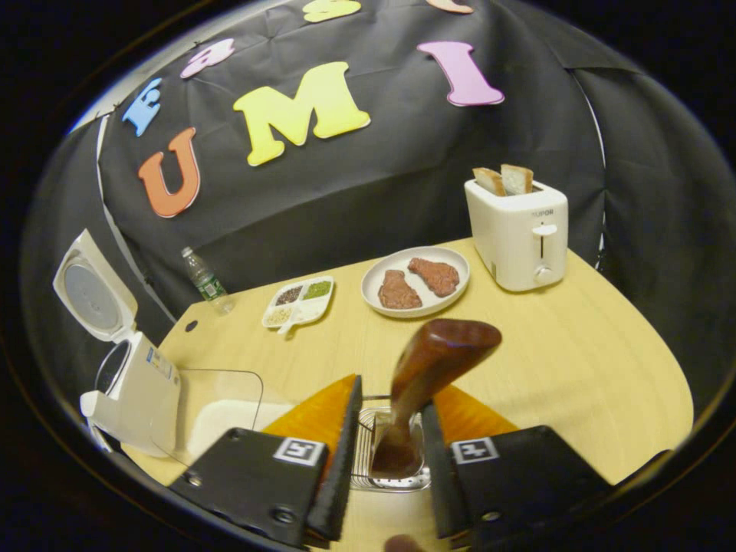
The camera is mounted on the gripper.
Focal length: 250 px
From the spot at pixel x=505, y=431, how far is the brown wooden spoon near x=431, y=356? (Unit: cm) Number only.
5.7
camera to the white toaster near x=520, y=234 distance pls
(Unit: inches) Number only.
10.9
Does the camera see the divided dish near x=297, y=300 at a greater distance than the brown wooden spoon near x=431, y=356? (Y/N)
Y.
